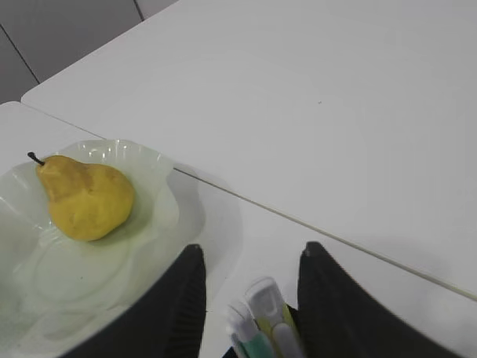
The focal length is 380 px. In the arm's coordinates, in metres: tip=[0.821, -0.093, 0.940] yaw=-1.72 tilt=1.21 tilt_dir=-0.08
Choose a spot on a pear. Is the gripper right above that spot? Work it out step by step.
Pear: pixel (91, 195)
Spot straight below the gripper: (274, 327)
Error right in the image ≈ -0.159 m
Error up in the image ≈ 0.159 m
Image right, in the arm's axes = (cos(yaw), sin(yaw)) = (cos(-1.72), sin(-1.72)) = (-0.149, -0.989)
Image up, in the arm's axes = (-sin(yaw), cos(yaw)) = (0.989, -0.149)
Move = error right × image right + error up × image up = -0.159 × (-0.149, -0.989) + 0.159 × (0.989, -0.149) = (0.181, 0.134) m
Goal = tip + move = (0.821, -0.093) + (0.181, 0.134) = (1.002, 0.041) m
Distance to move = √(0.181² + 0.134²) = 0.225 m
Lined up (within 0.02 m)? 0.225 ≥ 0.02, so no
